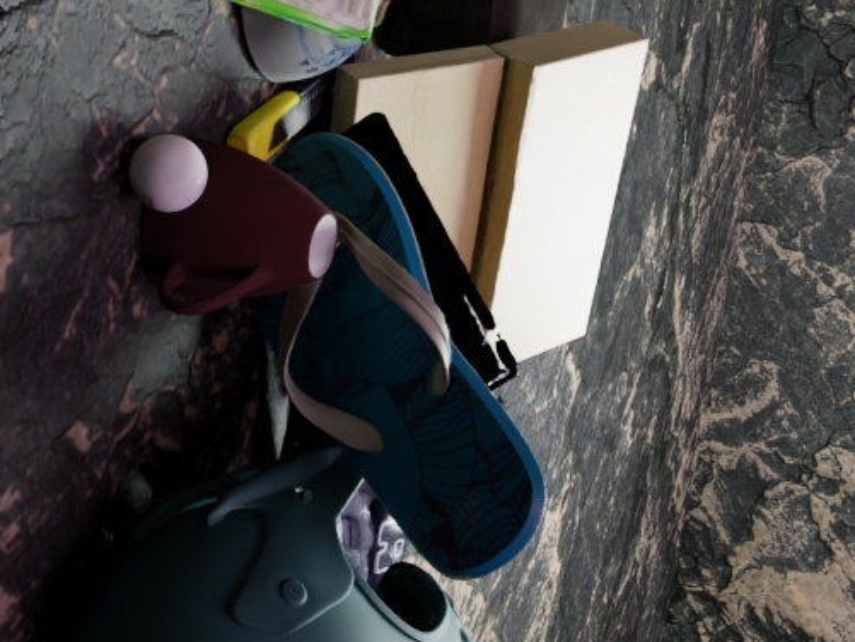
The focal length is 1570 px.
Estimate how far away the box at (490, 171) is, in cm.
110.3
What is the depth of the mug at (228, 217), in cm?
85.4
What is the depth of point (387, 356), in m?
0.85
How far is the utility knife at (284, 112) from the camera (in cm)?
97.6
